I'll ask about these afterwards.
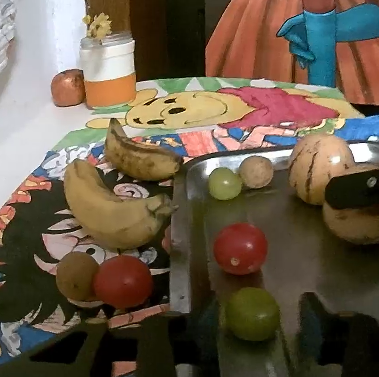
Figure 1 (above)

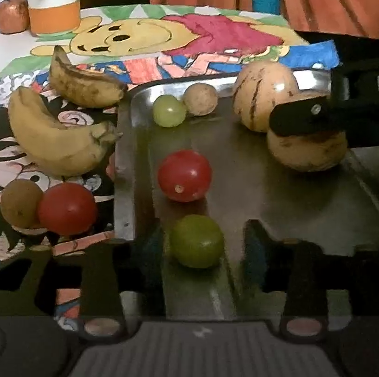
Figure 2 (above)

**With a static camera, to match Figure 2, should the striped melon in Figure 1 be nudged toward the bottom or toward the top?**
toward the top

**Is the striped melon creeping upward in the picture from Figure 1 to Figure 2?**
yes

